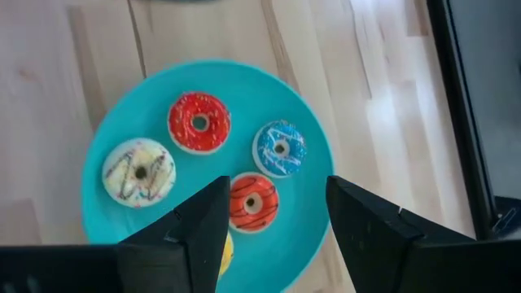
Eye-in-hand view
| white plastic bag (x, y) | Not found. |
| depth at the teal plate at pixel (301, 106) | 23.6 cm. |
